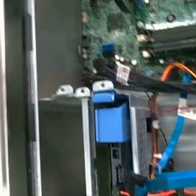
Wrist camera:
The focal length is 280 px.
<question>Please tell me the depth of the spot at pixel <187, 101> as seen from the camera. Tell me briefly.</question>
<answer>0.298 m from the camera.</answer>
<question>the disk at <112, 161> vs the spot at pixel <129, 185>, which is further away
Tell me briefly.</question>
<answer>Farther: the disk at <112, 161></answer>
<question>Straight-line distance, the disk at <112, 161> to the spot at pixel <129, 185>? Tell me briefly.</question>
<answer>approx 0.057 m</answer>
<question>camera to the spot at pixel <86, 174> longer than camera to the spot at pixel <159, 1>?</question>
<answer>no</answer>
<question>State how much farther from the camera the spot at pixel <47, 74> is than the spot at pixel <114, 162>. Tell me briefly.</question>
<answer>By about 0.040 m.</answer>
